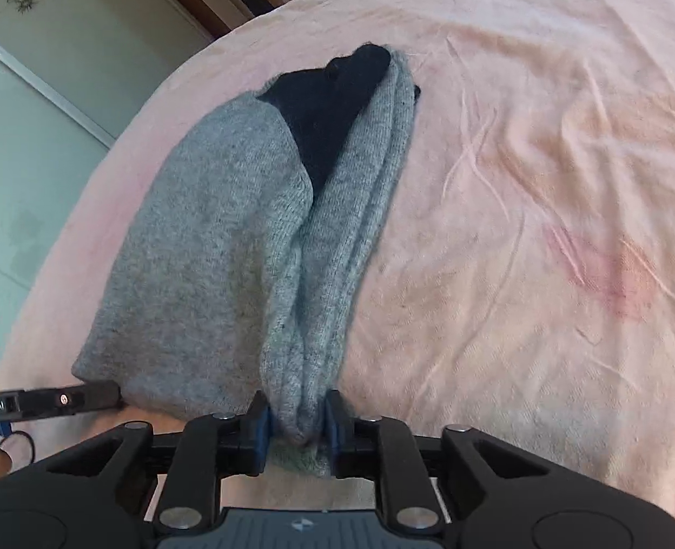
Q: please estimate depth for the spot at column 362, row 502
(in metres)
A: It's about 0.125 m away.
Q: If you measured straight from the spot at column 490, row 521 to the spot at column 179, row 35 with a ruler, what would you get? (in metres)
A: Somewhere around 1.586 m.
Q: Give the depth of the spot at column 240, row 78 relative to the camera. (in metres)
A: Somewhere near 0.447 m.
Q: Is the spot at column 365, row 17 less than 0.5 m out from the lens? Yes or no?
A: yes
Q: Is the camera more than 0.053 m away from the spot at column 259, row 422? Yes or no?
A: yes
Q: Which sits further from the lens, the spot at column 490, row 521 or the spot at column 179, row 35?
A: The farther one is the spot at column 179, row 35.
